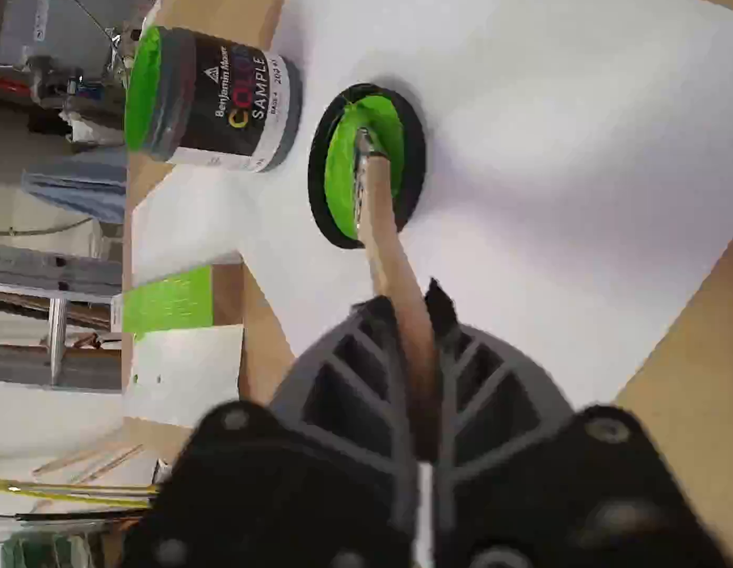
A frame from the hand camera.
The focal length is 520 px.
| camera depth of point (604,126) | 136 millimetres |
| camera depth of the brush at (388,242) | 132 millimetres |
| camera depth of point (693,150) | 117 millimetres |
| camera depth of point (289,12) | 287 millimetres |
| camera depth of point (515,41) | 159 millimetres |
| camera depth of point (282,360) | 291 millimetres |
